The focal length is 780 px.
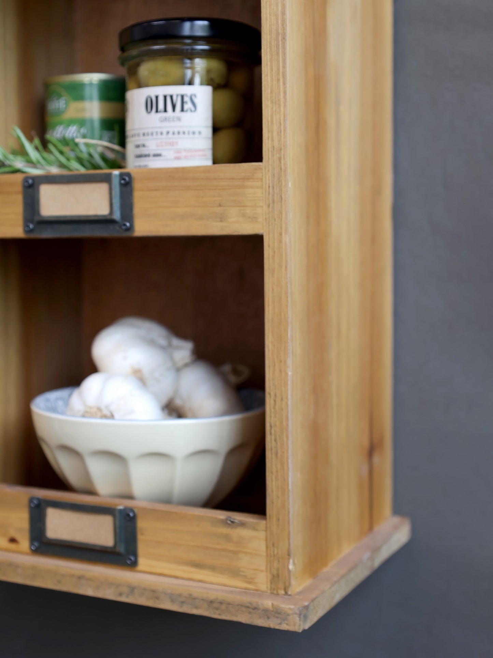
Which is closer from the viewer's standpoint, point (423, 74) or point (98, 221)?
point (98, 221)

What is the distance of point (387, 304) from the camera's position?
0.74m

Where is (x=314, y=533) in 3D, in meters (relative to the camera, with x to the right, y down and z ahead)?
(0.05, 0.16, 0.60)

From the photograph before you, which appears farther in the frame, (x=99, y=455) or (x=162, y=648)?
(x=162, y=648)

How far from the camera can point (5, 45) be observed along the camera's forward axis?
73cm

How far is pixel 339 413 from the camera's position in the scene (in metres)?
0.64

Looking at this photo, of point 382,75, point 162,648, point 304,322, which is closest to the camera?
point 304,322

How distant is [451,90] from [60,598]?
2.27ft

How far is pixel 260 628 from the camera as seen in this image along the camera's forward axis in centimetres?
81

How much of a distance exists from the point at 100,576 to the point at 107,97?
0.42 metres

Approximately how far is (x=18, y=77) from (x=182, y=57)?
216 mm

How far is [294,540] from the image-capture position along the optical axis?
56 cm

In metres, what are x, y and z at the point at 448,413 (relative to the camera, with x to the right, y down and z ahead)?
(0.19, 0.08, 0.73)

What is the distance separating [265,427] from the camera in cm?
64

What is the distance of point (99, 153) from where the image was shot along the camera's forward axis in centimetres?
68

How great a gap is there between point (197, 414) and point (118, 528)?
12 cm

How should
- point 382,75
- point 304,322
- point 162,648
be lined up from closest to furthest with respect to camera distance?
point 304,322 → point 382,75 → point 162,648

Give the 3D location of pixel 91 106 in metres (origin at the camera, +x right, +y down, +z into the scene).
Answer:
(-0.14, -0.20, 0.70)

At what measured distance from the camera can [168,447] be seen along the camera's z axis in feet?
2.03

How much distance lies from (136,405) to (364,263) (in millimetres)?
233

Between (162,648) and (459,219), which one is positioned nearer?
(459,219)

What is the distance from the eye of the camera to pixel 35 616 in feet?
2.99

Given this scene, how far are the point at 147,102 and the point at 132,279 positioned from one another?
0.29 metres
